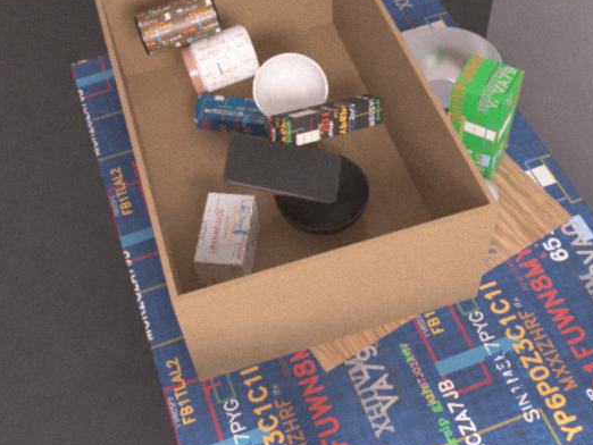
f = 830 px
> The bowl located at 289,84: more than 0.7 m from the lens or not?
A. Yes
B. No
A
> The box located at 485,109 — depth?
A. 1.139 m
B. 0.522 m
A
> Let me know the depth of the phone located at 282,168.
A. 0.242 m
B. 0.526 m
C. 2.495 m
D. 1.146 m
D
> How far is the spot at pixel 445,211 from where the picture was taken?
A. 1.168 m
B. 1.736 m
A
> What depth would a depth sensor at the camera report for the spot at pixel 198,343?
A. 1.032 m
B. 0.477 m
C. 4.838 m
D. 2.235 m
A
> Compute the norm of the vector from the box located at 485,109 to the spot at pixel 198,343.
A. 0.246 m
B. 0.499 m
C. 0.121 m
B
